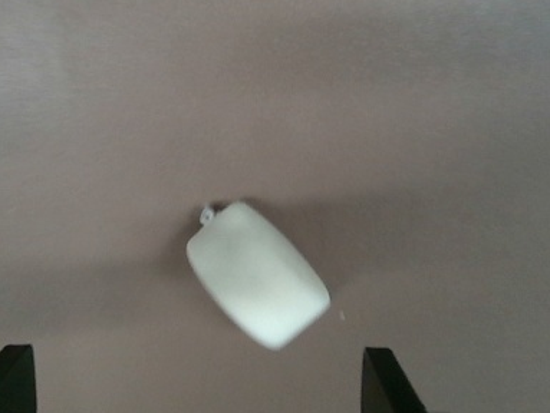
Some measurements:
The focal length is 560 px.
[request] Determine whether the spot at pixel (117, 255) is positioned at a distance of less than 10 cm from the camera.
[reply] No
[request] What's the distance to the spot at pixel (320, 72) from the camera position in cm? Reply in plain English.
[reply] I'd estimate 25.1 cm.
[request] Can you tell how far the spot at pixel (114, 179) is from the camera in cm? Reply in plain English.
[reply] The camera is 25.3 cm from the spot at pixel (114, 179).
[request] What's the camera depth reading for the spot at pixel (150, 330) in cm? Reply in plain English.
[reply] That's 27.4 cm.
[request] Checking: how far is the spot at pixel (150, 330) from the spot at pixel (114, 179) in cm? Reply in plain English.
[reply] That's roughly 7.7 cm.
